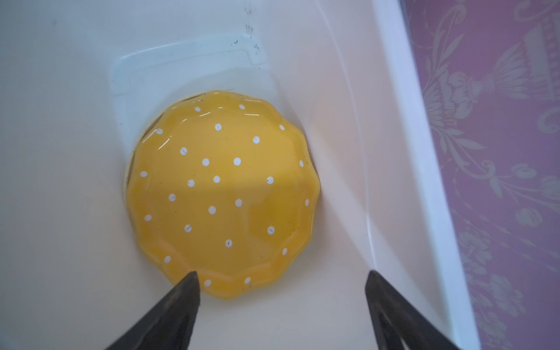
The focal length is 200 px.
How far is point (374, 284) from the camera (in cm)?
8.8
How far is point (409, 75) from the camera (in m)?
0.088
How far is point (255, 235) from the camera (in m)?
0.209
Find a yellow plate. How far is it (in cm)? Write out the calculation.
Pixel: (222, 180)
Opposite edges: (190, 98), (254, 288)
Apparent size = √((254 − 190)² + (288 − 98)²) = 200 px
Actual size ≈ 19.4 cm
Distance from the camera = focal length × actual size ÷ apparent size = 200 × 19.4 ÷ 200 = 19.4 cm
